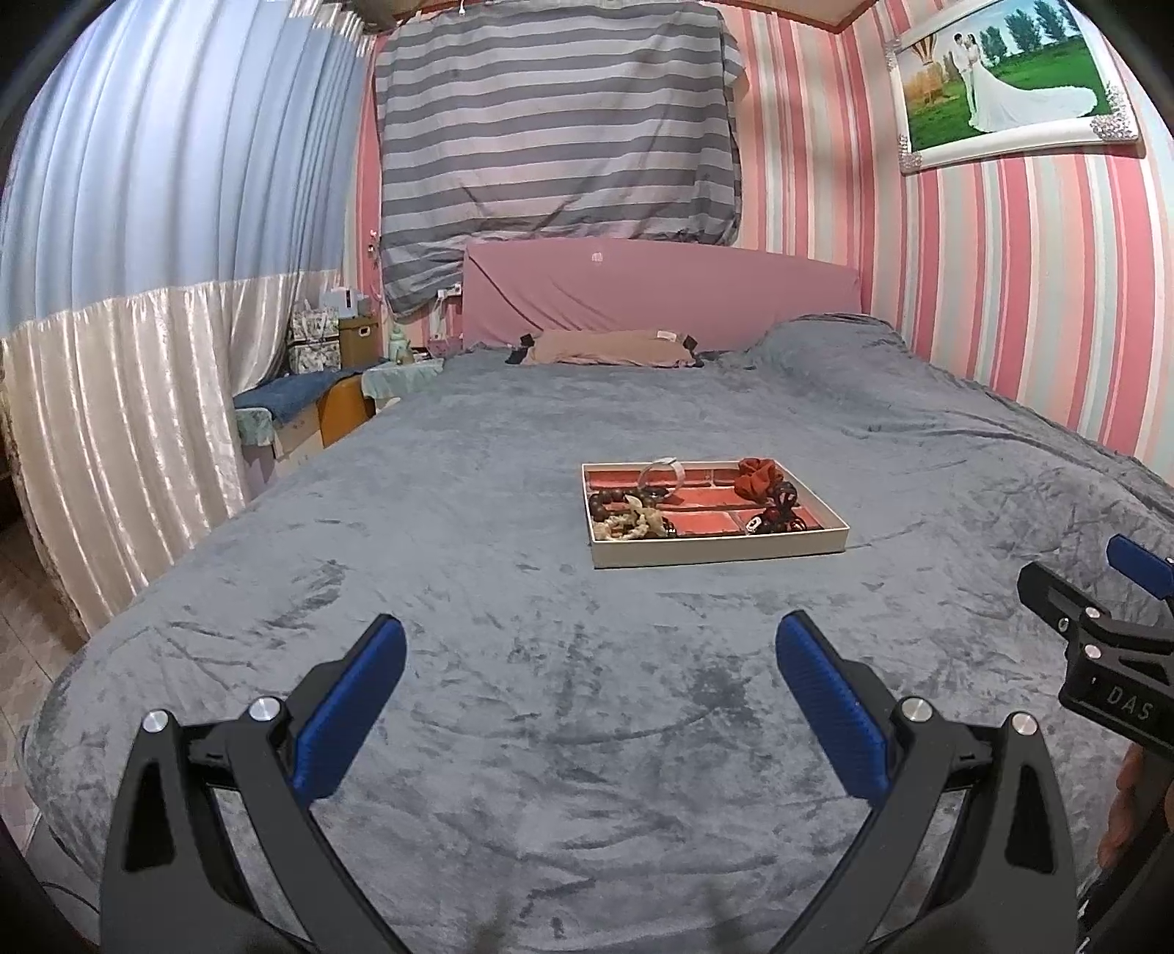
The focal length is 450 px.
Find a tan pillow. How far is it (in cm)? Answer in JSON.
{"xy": [610, 347], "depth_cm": 185.2}
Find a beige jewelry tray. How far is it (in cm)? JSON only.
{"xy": [720, 552], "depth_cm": 50.1}
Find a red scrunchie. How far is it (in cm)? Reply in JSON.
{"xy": [760, 478], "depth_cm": 64.5}
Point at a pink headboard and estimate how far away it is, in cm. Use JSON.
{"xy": [661, 294], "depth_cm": 195.5}
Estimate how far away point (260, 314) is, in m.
1.551
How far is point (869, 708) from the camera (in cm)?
7.0
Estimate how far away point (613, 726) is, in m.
0.302
